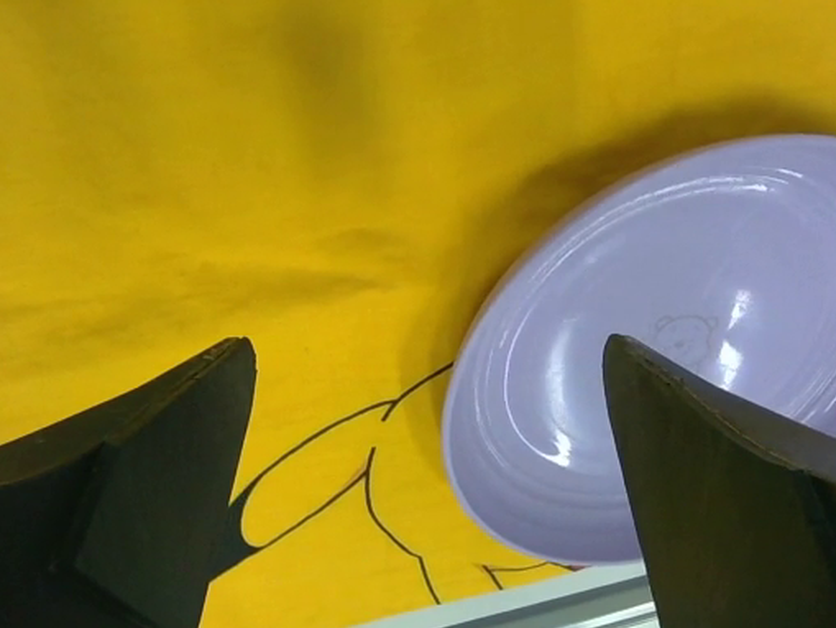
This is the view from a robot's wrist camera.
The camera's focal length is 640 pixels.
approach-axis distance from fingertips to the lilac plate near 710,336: 6.4 centimetres
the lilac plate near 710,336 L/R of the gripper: right
